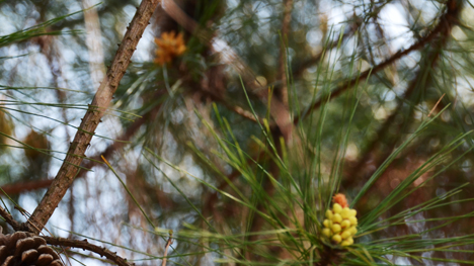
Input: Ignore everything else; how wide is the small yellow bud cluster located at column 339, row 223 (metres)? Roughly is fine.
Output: about 0.02 m
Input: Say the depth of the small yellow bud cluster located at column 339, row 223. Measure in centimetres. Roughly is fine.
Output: about 38 cm
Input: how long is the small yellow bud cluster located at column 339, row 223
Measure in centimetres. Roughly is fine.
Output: about 3 cm
